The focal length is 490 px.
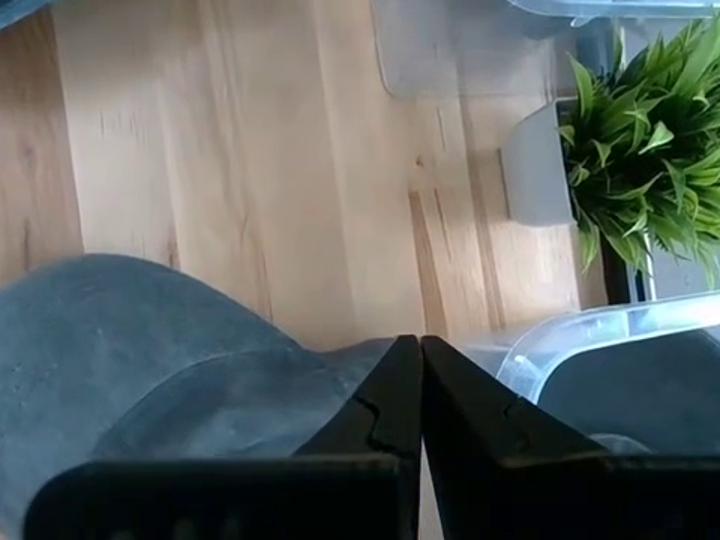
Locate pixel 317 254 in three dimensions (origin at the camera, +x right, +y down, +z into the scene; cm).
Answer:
(-2.4, -0.9, 28.0)

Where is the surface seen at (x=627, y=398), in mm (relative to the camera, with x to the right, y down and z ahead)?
(145, 69, 254)

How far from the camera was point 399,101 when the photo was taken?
11.68 inches

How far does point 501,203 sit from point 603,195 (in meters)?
0.098

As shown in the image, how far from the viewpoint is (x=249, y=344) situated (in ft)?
0.810

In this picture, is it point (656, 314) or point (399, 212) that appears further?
point (399, 212)

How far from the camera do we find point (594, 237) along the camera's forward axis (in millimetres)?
232

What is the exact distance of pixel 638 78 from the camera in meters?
0.202

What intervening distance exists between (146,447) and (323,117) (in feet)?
0.635

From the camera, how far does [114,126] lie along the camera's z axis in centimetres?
25.4

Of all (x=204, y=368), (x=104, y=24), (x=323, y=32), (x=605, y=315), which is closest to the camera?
(x=605, y=315)

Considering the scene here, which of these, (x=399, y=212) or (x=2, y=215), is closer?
(x=2, y=215)

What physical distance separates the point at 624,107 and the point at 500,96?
0.410 ft

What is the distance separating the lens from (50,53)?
24.7cm

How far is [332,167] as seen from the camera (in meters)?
0.284

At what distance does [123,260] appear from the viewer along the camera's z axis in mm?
244

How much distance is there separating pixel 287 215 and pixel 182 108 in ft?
0.259

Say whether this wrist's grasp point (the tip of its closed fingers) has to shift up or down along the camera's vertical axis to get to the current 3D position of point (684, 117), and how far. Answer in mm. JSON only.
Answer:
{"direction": "up", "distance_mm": 79}

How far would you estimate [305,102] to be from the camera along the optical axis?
28.1cm

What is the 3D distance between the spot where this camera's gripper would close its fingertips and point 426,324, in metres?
0.191

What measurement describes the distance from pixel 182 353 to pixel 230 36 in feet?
0.572

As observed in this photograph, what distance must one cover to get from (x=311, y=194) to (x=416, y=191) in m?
0.065

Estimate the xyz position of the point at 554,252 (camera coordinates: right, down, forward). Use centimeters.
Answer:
(13.1, -1.2, 32.2)

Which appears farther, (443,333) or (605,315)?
(443,333)

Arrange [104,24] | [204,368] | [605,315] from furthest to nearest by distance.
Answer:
[104,24] > [204,368] > [605,315]

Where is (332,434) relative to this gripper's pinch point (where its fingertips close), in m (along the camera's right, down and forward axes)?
(-0.019, 0.003, -0.046)

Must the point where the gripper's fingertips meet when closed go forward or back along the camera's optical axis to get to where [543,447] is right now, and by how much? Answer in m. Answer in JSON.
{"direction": "back", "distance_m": 0.051}
